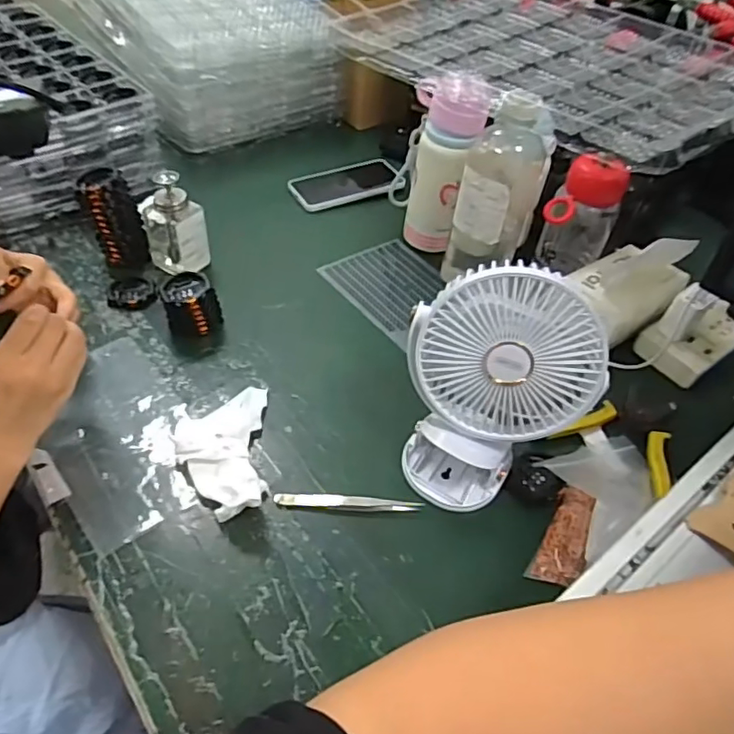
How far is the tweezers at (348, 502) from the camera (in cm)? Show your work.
Edge pixels: (273, 499), (423, 507)
Actual size parallel to the image plane ≈ 13.2 cm
Size in the image = √((423 - 273)² + (507 - 499)²) = 150 px
Focal length ≈ 580 px
Depth = focal length × actual size / size in the image = 580 × 13.2 / 150 = 51.0 cm
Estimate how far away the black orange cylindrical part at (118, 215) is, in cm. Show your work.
Edge pixels: (91, 170), (137, 274)
Actual size parallel to the image plane ≈ 13.5 cm
Size in the image = √((137 - 91)² + (274 - 170)²) = 114 px
Depth = focal length × actual size / size in the image = 580 × 13.5 / 114 = 68.7 cm
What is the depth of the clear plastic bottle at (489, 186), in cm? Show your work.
Edge pixels: (514, 90), (449, 281)
Actual size parallel to the image plane ≈ 22.7 cm
Size in the image = √((514 - 449)² + (281 - 90)²) = 202 px
Depth = focal length × actual size / size in the image = 580 × 22.7 / 202 = 65.2 cm
